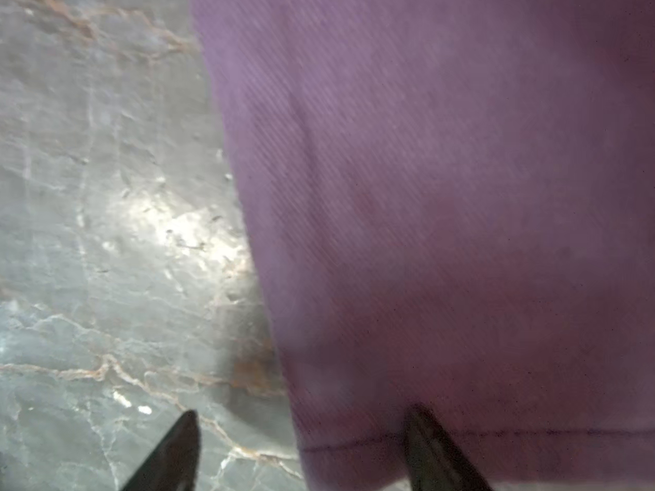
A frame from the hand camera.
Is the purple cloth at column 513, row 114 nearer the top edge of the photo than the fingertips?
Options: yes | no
yes
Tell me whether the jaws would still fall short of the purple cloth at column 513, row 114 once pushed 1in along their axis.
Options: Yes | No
No
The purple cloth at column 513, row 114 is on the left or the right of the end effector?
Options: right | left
right
